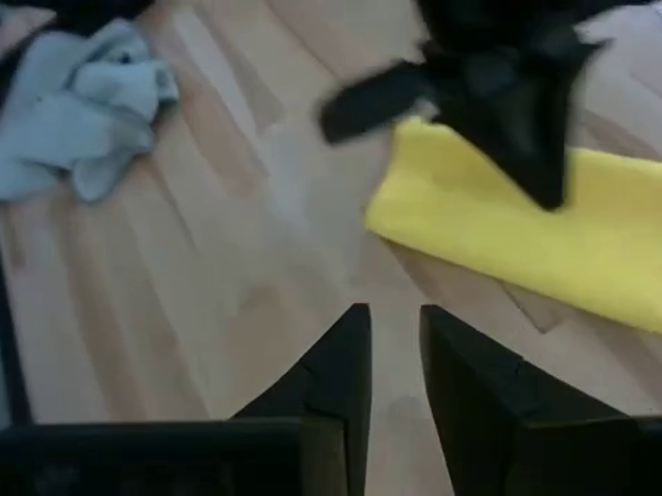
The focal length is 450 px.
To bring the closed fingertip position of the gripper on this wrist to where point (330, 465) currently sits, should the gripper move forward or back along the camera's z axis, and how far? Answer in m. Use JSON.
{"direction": "back", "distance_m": 0.064}

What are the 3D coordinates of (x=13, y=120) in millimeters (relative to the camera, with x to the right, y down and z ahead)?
(-342, -138, 505)

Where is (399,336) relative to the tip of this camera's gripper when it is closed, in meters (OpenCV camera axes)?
(0.029, 0.042, 0.194)

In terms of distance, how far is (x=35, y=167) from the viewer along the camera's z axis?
46.9cm

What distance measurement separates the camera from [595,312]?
0.870 ft

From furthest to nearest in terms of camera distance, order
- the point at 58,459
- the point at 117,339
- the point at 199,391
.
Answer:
1. the point at 117,339
2. the point at 199,391
3. the point at 58,459

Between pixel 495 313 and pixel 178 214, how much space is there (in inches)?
11.21

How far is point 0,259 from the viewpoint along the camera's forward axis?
18.59 inches

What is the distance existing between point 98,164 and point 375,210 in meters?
0.281

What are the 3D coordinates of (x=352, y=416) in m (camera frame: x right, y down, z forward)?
(0.003, 0.024, 0.063)

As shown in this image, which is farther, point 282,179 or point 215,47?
point 215,47

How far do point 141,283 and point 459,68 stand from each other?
32.2 cm

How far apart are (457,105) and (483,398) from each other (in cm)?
16.5

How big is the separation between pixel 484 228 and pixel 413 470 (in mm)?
162

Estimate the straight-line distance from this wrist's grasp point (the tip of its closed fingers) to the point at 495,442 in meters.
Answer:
0.045

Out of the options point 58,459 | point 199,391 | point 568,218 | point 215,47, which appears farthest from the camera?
point 215,47

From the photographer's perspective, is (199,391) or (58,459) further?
(199,391)

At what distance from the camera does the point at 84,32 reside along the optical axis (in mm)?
555

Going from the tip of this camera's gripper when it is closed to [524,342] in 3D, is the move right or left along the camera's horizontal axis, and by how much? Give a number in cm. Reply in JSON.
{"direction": "right", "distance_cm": 10.4}

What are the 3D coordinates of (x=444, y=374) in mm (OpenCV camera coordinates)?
(23, 25, 88)

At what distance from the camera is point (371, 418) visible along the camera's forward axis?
289 millimetres

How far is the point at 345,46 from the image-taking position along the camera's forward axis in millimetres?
423

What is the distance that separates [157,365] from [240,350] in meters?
0.073

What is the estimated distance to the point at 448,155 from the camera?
323 mm

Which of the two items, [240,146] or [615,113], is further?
[240,146]

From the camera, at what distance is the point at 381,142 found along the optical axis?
14.48 inches

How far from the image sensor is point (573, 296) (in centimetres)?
26.9
